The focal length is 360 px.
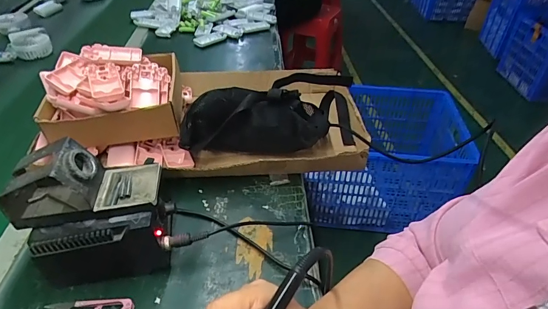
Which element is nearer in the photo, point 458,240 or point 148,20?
point 458,240

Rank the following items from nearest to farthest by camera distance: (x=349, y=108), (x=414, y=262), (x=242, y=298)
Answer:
(x=242, y=298), (x=414, y=262), (x=349, y=108)

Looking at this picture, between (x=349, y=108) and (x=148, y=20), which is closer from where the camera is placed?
(x=349, y=108)

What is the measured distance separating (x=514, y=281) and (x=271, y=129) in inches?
16.21

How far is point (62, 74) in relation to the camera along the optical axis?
0.620 meters

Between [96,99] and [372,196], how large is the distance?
103.2 centimetres

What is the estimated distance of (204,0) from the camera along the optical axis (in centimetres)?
119.9

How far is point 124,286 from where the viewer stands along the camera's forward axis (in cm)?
44.7

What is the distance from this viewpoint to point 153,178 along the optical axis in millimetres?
455

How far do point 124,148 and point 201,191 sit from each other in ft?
0.535

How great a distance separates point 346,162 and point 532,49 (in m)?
1.971

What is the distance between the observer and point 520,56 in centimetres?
204.0

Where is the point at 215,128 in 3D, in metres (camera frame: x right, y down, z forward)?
(-0.096, -0.043, 0.584)

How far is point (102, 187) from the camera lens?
443 millimetres

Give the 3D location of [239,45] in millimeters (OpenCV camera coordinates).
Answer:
(-102, -316, 1043)

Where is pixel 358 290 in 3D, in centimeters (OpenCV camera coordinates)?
(8.3, 13.3, 35.2)

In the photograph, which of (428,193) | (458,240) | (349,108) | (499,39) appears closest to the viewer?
(458,240)

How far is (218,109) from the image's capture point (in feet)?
1.923

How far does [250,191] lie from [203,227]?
0.096 metres

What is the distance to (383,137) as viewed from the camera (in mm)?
1634

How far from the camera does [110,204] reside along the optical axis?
0.424 meters

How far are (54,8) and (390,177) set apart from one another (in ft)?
4.383

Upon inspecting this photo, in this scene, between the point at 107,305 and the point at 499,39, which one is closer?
the point at 107,305
